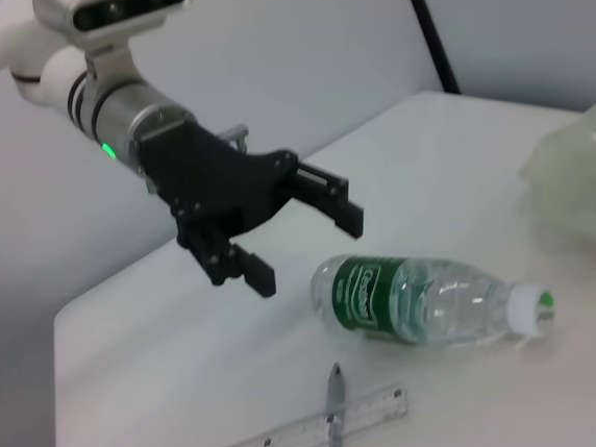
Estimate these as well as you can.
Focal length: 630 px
Determine whether the surface at (134, 347) or the bottle at pixel (424, 303) is closer to the camera. Use a full sentence.

Between the surface at (134, 347) and the bottle at pixel (424, 303), the one that comes first in depth is the bottle at pixel (424, 303).

Which is the closer of the two, the surface at (149, 256) or the surface at (365, 233)? Use a full sentence.

Between the surface at (365, 233) and the surface at (149, 256), the nearer to the camera turns out to be the surface at (365, 233).

What is the distance between the camera and the surface at (508, 78)? Use a full sentence.

Looking through the camera, the surface at (508, 78) is about 78.2 cm away.

I'd like the distance from the camera to the surface at (331, 15). Use a full sentence.

Along the camera's viewing axis, the surface at (331, 15) is 83.7 cm out.

Quick one: the surface at (453, 327) nearer the lens than the surface at (464, 244)? (Y/N)

Y

how far apart the surface at (331, 15) and the surface at (365, 233)
Use a full sentence.

The surface at (331, 15) and the surface at (365, 233) sit about 35.7 cm from each other.

